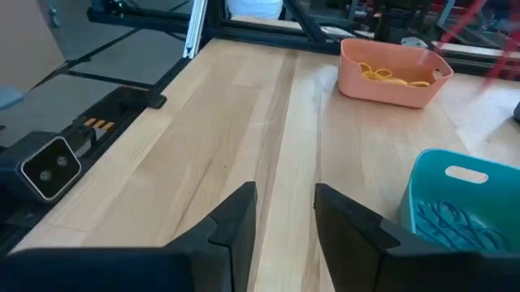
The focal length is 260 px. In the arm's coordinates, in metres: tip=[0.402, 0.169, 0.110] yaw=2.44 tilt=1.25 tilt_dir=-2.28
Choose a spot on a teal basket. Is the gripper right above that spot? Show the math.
Teal basket: at (486, 198)
Spot straight below the gripper: below the picture
Gap right in the picture ~ 0.190 m
Gap up in the picture ~ 0.077 m
Picture right, in the arm's axes = (cos(yaw), sin(yaw)) = (cos(2.44), sin(2.44)) = (-0.764, 0.645)
Picture up, in the arm's axes = (-sin(yaw), cos(yaw)) = (-0.645, -0.764)
Move = gap right * picture right + gap up * picture up = 0.190 * (-0.764, 0.645) + 0.077 * (-0.645, -0.764) = (-0.195, 0.064) m
New position = tip + move = (0.402, 0.169) + (-0.195, 0.064) = (0.207, 0.233) m
Distance to move = sqrt((-0.195)**2 + 0.064**2) = 0.205 m
Lined up (within 0.02 m)? 0.205 >= 0.02, so no
